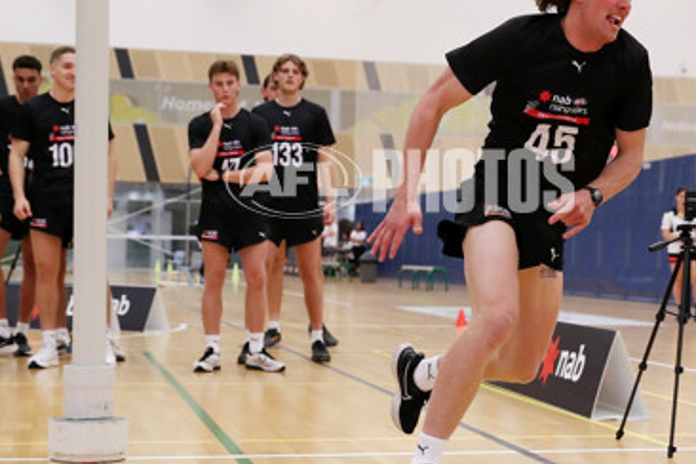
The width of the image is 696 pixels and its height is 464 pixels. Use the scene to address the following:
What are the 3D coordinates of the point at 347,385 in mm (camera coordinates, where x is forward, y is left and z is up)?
(6718, 4, -852)

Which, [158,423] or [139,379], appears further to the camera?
[139,379]

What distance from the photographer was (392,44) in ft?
83.7

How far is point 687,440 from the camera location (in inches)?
197

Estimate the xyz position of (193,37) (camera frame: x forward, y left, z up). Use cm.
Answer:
(2542, 329, 414)

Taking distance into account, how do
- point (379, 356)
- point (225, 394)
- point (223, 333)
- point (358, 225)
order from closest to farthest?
point (225, 394), point (379, 356), point (223, 333), point (358, 225)

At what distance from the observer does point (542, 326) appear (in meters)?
3.66

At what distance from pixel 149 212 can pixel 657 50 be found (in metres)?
11.9

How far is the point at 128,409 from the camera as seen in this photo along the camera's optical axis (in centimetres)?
553

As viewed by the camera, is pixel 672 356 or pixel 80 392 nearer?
pixel 80 392

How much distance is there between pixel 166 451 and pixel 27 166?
3.57m

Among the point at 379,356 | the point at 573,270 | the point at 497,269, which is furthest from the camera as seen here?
the point at 573,270

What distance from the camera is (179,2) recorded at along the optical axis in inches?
994

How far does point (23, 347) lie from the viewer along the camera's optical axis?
7878 mm

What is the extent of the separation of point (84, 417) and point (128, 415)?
45.1 inches

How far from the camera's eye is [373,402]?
19.8 feet

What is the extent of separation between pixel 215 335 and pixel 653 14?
20828 millimetres

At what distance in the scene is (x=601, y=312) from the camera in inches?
587

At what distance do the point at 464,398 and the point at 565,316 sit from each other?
1054cm

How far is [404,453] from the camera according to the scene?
4.61 metres

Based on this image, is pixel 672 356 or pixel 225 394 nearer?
pixel 225 394

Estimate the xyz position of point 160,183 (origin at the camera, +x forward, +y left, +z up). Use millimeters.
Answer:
(26698, 4142, 1080)

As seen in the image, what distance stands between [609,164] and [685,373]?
412cm
